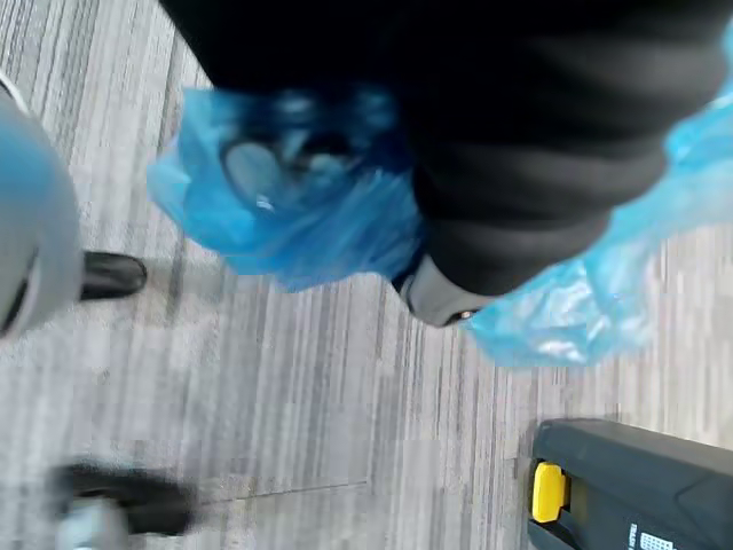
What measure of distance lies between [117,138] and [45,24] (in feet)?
0.59

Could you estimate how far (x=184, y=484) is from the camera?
545 mm

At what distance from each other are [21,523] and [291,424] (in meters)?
0.37

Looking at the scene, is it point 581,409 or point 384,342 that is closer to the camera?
point 384,342

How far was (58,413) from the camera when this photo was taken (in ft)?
1.57

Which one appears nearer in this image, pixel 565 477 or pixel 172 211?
pixel 172 211

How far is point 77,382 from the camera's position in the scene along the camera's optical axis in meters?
0.49

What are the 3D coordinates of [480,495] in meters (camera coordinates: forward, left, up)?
(0.779, -0.225, -0.466)

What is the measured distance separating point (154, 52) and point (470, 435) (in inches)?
35.97

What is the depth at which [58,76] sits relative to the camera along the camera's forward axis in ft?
1.59

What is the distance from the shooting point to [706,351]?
49.70 inches

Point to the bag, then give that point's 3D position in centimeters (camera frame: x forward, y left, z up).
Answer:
(288, 206), at (8.1, 2.1, 1.8)

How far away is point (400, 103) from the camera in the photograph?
0.181ft

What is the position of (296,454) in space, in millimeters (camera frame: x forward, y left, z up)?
(614, 146, -296)

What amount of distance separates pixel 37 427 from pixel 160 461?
16.5cm

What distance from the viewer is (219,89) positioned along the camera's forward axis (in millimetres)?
68

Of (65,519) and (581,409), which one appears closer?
(65,519)

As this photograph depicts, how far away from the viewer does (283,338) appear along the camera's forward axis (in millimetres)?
608
